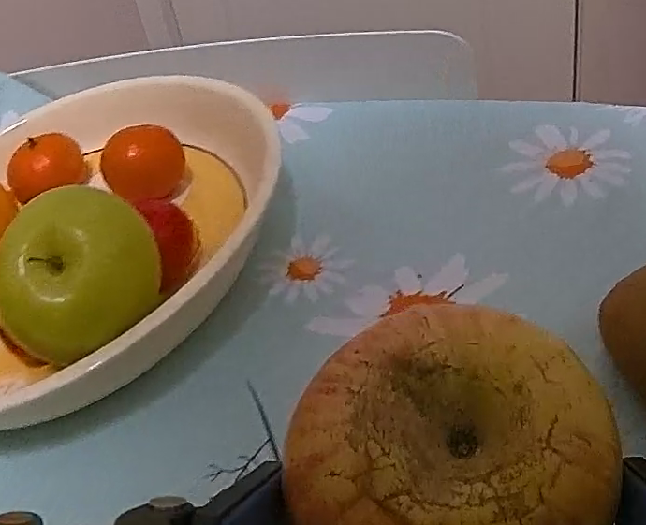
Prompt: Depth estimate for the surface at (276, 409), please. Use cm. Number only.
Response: 21.2

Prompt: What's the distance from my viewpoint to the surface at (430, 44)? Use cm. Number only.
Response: 30.5

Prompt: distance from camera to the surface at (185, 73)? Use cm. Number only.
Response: 34.4

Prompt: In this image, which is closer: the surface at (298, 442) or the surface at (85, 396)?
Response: surface at (298, 442)

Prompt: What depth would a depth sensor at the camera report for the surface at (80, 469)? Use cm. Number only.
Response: 20.9

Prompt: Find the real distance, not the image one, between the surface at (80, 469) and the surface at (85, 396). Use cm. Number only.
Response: 2.6

